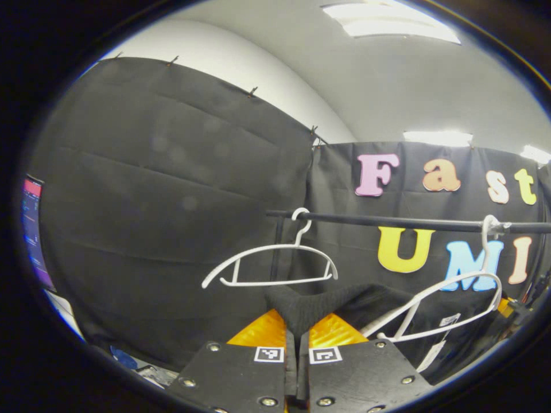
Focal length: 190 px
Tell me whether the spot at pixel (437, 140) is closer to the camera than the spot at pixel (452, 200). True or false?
false
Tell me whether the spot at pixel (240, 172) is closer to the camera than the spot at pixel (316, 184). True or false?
true
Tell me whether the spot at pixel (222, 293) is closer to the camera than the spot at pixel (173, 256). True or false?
false
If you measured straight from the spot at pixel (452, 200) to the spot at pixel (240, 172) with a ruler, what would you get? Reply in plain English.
Going straight from the spot at pixel (452, 200) to the spot at pixel (240, 172) covers 1232 mm.
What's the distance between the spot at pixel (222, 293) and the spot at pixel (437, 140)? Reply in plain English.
The spot at pixel (222, 293) and the spot at pixel (437, 140) are 3347 mm apart.
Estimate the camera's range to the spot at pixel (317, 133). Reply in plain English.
As far as I can tell, the spot at pixel (317, 133) is 1543 mm from the camera.
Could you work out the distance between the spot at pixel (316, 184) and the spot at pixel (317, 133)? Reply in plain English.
The segment joining the spot at pixel (316, 184) and the spot at pixel (317, 133) has a length of 662 mm.
